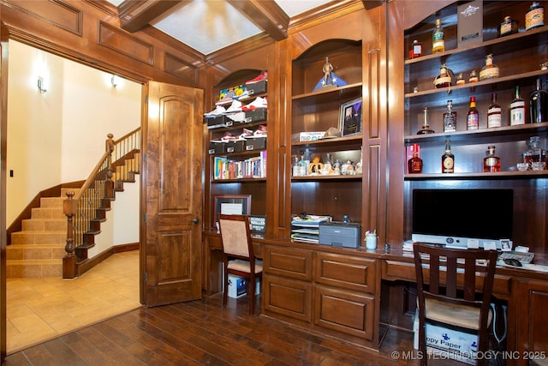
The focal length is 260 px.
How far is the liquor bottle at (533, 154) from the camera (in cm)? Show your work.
Endpoints: (534, 136), (534, 169)
Actual size ~ 25.4 cm
Size in pixels = 169 - 136 = 33 px
Distance from the camera = focal length * actual size / size in pixels = 260 * 25.4 / 33 = 200.1 cm
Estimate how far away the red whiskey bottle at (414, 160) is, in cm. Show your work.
Endpoints: (414, 143), (415, 173)
Actual size ~ 26.9 cm
Size in pixels = sqrt((415 - 414)**2 + (173 - 143)**2) = 30 px
Distance from the camera = focal length * actual size / size in pixels = 260 * 26.9 / 30 = 233.1 cm
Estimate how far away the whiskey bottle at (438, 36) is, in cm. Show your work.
Endpoints: (438, 18), (438, 52)
Actual size ~ 29.0 cm
Size in pixels = 52 - 18 = 34 px
Distance from the camera = focal length * actual size / size in pixels = 260 * 29.0 / 34 = 221.8 cm
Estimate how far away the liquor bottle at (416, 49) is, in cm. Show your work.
Endpoints: (415, 39), (415, 58)
Actual size ~ 16.2 cm
Size in pixels = 58 - 39 = 19 px
Distance from the camera = focal length * actual size / size in pixels = 260 * 16.2 / 19 = 221.7 cm
